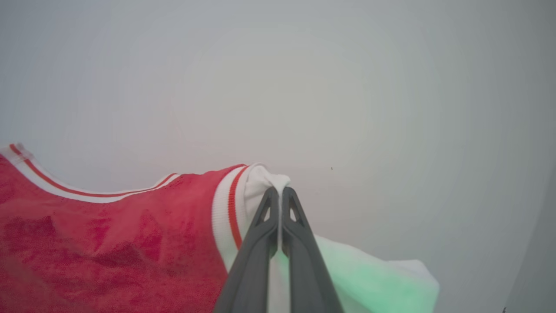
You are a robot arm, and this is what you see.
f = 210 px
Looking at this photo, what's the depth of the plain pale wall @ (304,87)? 0.290 m.
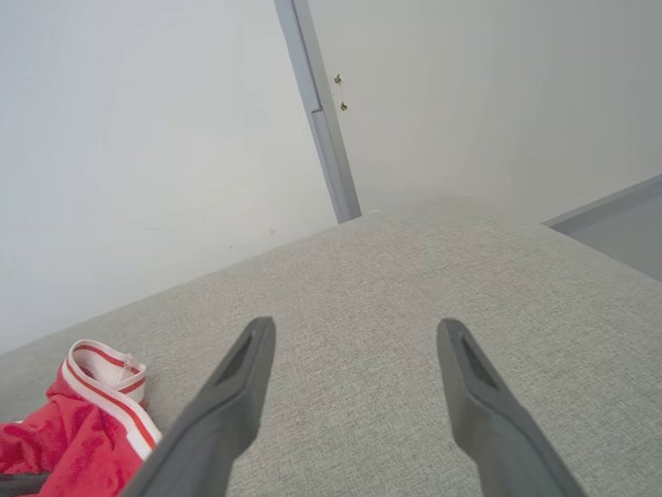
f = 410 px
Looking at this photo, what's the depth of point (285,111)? 0.515 m.
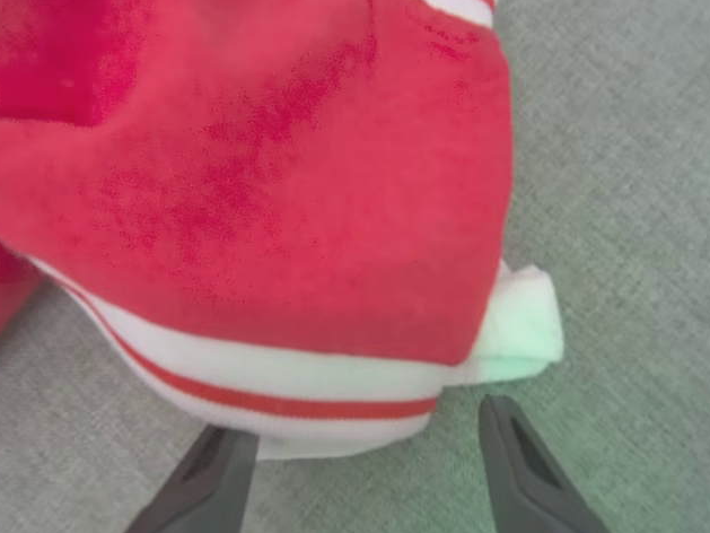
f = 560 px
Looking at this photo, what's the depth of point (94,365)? 0.132 m.
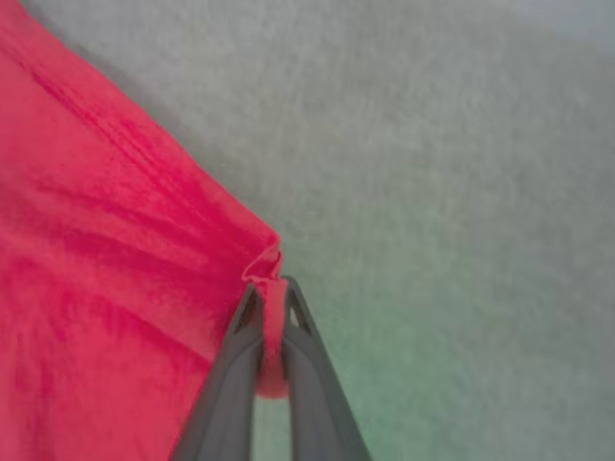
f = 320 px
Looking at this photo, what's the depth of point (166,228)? 0.124 m.
